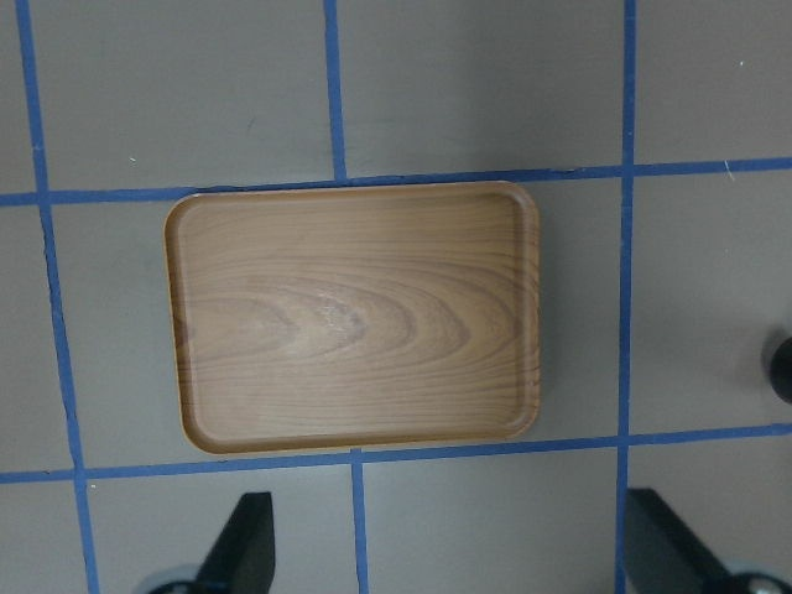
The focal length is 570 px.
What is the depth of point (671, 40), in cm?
47.2
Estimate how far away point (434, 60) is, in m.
0.466
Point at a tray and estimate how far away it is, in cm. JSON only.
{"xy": [350, 316], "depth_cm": 49.1}
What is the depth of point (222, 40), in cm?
45.6
